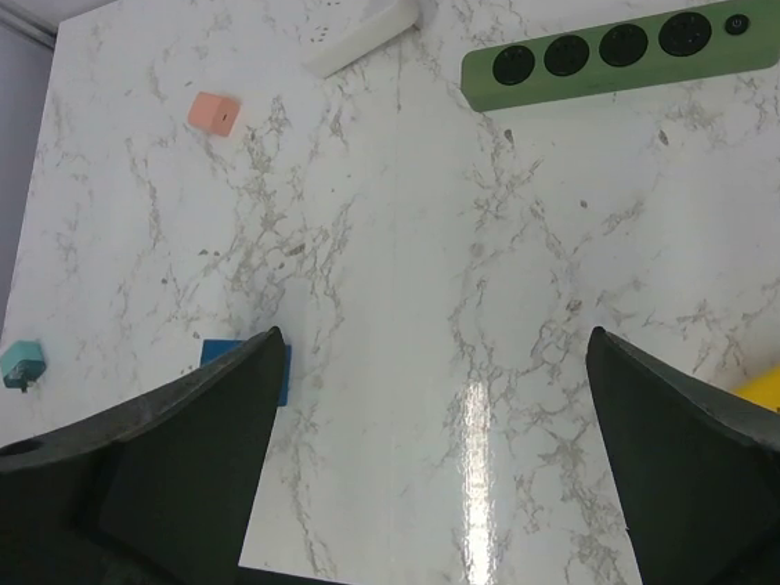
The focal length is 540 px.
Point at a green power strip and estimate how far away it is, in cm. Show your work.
Location: (736, 35)
Endpoints: (618, 23), (630, 87)
Size in pixels = sqrt((630 - 618)^2 + (87 - 23)^2) = 65 px
Actual size ≈ 5.1 cm
Depth = focal length * actual size / size in pixels = 540 * 5.1 / 65 = 42.4 cm
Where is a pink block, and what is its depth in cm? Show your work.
Location: (213, 114)
Endpoints: (192, 104), (234, 121)
Size in pixels = sqrt((234 - 192)^2 + (121 - 104)^2) = 45 px
Actual size ≈ 5.0 cm
Depth = focal length * actual size / size in pixels = 540 * 5.0 / 45 = 60.0 cm
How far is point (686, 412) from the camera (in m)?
0.090
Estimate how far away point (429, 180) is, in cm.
50.4
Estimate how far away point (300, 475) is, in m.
0.492
